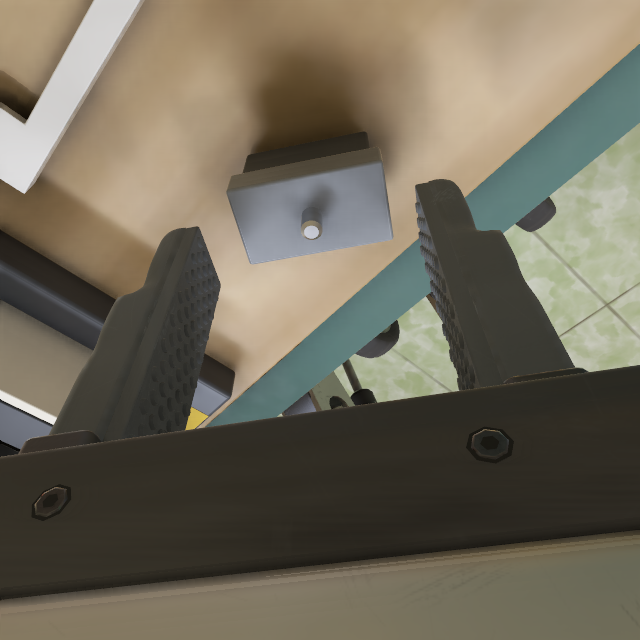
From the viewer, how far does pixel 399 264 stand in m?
0.217

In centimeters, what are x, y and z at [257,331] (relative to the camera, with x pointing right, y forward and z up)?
(-2.5, 22.2, -0.5)

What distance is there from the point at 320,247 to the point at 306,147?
1.27 inches

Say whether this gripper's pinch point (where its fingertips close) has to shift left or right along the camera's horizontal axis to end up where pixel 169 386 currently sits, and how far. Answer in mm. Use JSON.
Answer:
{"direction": "left", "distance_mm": 28}

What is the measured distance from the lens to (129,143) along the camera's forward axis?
0.176 metres

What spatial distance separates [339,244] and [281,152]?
35mm

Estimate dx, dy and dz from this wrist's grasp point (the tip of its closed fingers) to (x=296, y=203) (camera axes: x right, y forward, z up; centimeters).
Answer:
(-0.4, 0.6, 1.0)

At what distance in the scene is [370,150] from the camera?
15.6cm

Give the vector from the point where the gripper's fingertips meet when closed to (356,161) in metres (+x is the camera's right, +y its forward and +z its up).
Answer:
(0.012, 0.001, 0.021)

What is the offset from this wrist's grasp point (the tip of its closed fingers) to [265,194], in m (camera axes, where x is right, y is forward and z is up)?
(-0.013, 0.004, 0.013)

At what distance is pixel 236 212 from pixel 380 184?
4.1 cm

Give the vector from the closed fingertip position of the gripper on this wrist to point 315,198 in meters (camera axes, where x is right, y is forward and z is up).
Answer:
(0.001, 0.005, 0.012)

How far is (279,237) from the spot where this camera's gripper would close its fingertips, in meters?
0.016

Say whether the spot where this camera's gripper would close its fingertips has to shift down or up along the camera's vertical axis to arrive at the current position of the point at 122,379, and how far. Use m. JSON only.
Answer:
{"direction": "down", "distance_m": 0.033}

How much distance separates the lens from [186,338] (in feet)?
0.414

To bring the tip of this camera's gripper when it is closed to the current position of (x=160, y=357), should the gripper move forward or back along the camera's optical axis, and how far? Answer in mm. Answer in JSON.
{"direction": "back", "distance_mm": 41}

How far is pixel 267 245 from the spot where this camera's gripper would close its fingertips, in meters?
0.019

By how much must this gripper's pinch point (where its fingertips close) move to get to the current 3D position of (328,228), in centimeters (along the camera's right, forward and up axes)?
(0.5, 1.0, 0.4)

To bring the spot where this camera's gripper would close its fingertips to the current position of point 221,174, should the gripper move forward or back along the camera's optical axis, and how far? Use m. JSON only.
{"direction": "forward", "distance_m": 0.031}

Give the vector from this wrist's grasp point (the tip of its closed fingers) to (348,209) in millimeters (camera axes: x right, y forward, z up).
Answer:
(10, 7, 9)
